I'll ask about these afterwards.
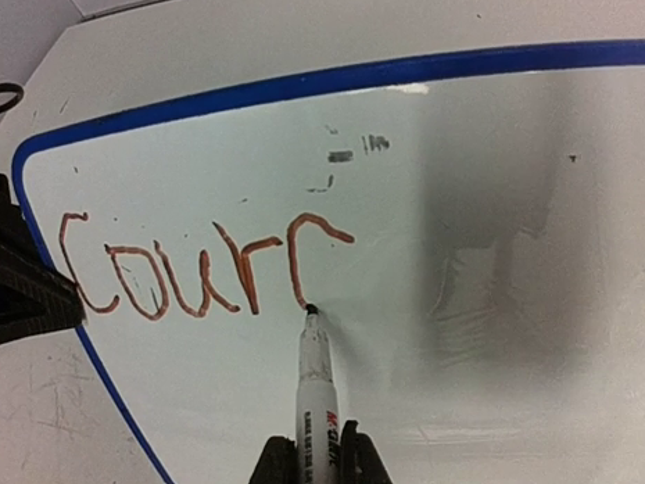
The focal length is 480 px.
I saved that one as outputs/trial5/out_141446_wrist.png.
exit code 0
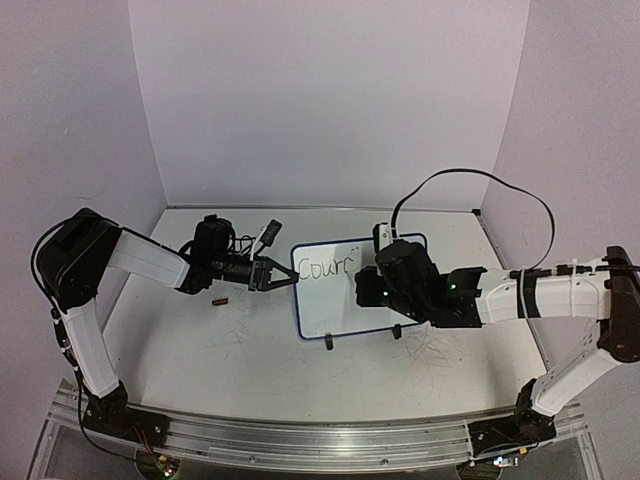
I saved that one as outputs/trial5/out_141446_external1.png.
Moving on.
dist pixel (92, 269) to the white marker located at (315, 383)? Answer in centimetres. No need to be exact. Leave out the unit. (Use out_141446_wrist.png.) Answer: 10
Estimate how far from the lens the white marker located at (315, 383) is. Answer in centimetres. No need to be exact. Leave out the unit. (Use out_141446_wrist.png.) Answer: 11
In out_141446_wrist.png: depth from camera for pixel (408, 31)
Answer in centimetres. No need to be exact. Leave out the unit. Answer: 41
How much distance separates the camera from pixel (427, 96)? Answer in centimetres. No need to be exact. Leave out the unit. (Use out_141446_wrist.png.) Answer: 10
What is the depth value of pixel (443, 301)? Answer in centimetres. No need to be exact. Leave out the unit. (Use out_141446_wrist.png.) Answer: 13
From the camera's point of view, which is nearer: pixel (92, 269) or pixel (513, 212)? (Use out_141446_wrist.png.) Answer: pixel (513, 212)
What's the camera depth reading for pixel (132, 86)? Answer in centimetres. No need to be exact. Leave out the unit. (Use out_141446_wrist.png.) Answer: 50
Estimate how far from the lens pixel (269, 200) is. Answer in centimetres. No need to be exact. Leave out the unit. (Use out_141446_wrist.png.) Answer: 13
